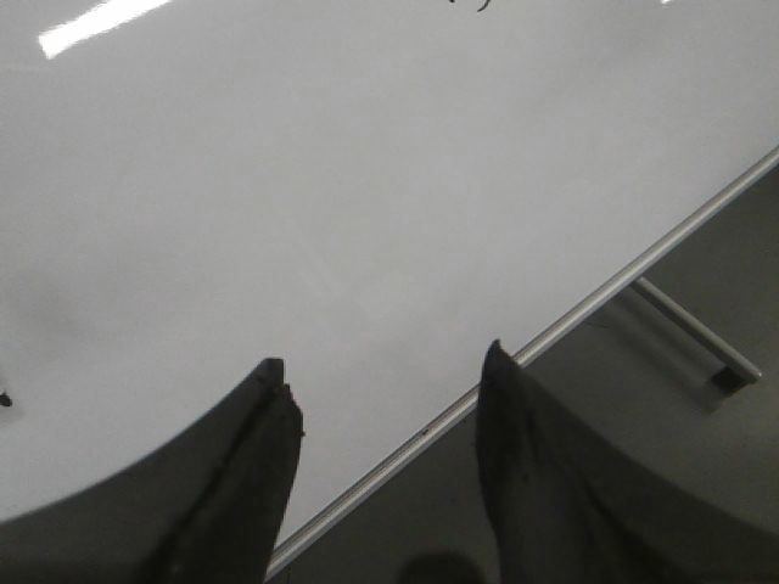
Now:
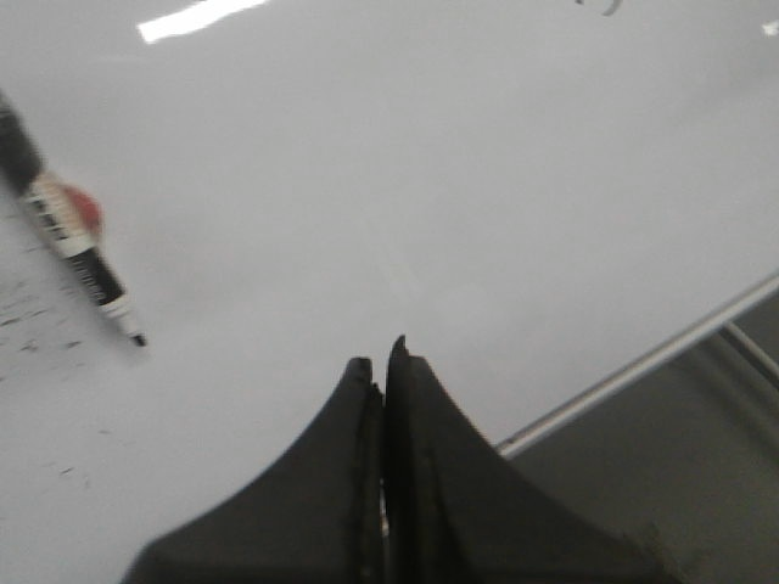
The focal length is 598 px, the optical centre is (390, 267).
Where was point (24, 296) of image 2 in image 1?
out of view
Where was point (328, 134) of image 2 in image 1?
[198, 151]
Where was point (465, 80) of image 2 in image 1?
[338, 84]
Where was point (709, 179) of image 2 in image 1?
[591, 157]
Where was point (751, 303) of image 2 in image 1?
[642, 269]
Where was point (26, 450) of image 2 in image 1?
out of view
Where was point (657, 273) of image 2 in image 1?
[552, 251]
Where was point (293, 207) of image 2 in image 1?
[171, 230]
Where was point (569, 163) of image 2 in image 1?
[454, 156]
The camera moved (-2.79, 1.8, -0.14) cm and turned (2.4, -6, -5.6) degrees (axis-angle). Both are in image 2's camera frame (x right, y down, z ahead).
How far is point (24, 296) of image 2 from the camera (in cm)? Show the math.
In image 1: out of view, so can't triangulate
Depth: about 30.2 cm
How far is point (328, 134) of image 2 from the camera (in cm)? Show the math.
In image 1: (198, 151)
Lens distortion: small
Without the rotation = (198, 151) rotated by (-2.4, 6, 5.6) degrees = (277, 165)
Disparity in x = 277 - 328 = -51 px
Pixels from centre = 277 - 390 = -113 px
Depth = (focal length * move right - pixels from centre * move ahead) / disparity = (598 * (-2.79) - (-113) * (-0.14)) / (-51) = (-1668.42 - 15.82) / (-51) = -1684.24 / (-51) = 33.0 cm
